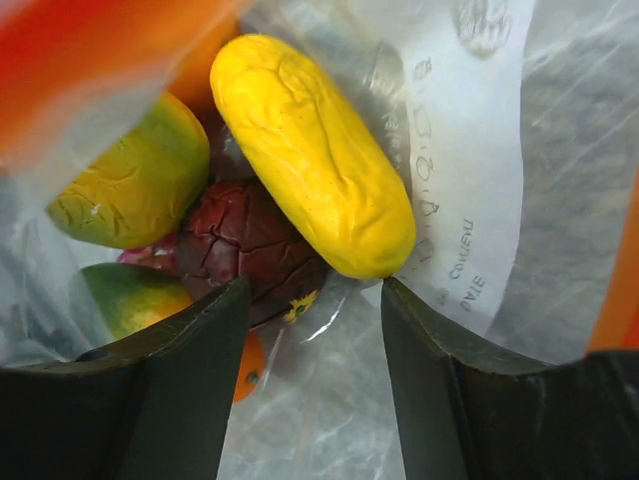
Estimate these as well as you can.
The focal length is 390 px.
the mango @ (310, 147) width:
4 cm
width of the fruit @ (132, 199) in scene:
4 cm
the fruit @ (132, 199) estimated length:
7 cm
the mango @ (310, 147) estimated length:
11 cm
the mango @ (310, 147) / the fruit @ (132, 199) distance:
8 cm
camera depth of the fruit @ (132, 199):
15 cm
